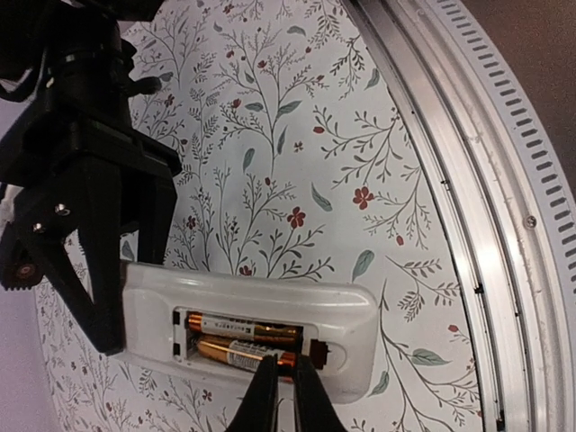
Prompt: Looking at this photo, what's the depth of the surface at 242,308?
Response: It's about 0.108 metres away.

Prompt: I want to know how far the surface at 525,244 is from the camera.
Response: The surface at 525,244 sits about 0.198 metres away.

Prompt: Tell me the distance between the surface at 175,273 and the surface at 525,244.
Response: Looks like 0.254 metres.

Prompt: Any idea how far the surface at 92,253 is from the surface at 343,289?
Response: Around 0.099 metres.

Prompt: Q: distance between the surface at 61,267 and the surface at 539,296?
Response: Around 0.322 metres.

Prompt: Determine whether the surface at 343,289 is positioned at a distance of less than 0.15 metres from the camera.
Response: yes

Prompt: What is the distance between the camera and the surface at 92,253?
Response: Its depth is about 0.106 metres.

